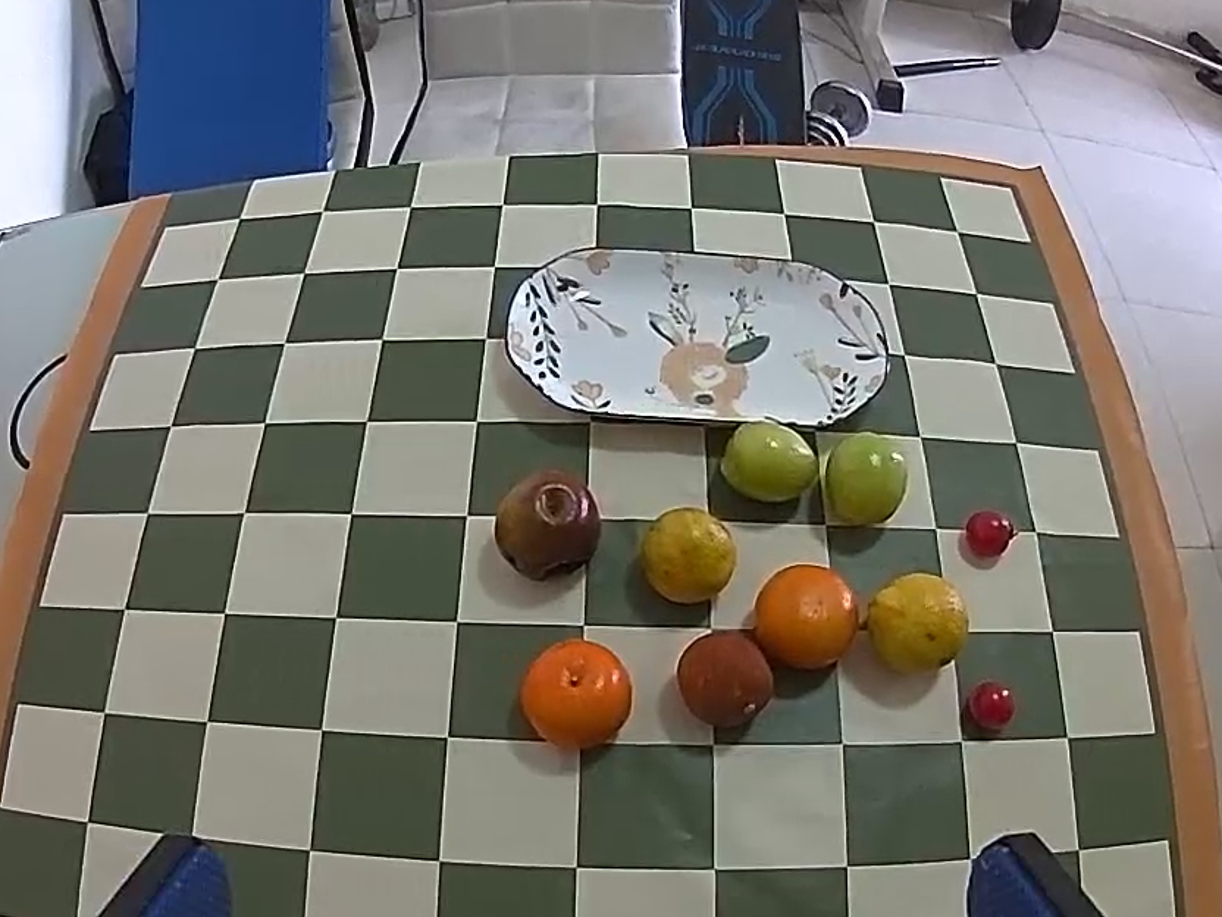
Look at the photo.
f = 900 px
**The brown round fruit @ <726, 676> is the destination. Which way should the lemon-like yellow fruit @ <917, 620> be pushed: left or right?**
left

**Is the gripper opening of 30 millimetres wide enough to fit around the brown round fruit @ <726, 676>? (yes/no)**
no

